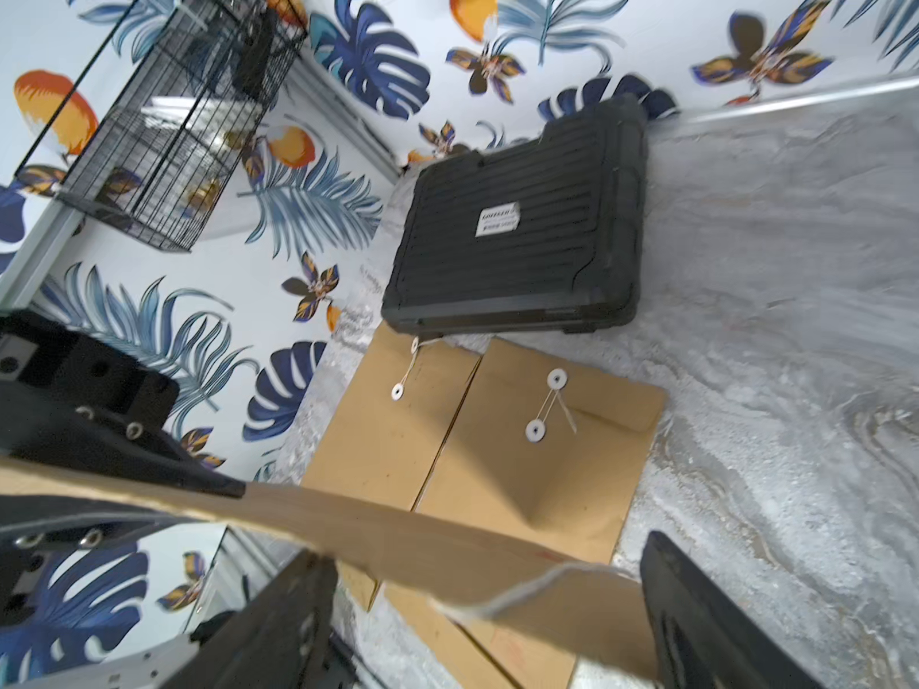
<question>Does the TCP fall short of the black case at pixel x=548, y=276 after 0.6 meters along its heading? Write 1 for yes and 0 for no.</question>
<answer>0</answer>
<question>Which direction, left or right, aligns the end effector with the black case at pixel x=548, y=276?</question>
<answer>right</answer>
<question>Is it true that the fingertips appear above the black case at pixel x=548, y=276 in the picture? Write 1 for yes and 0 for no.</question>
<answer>0</answer>
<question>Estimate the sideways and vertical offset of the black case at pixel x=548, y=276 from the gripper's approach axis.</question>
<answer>0.062 meters right; 0.051 meters down</answer>
